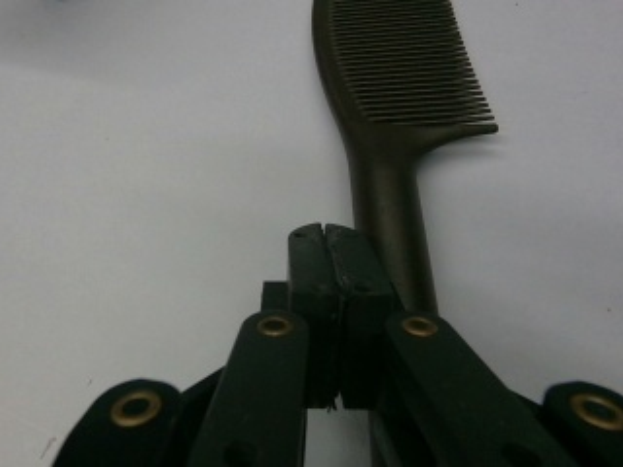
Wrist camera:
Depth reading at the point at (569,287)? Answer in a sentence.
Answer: I'd estimate 0.113 meters.
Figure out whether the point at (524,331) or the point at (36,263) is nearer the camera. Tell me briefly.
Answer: Should be the point at (524,331).
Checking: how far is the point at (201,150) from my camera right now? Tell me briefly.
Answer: Maybe 0.148 meters.
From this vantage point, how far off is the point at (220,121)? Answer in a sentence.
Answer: That's 0.152 meters.
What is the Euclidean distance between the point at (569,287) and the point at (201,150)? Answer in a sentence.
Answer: The distance is about 0.119 meters.
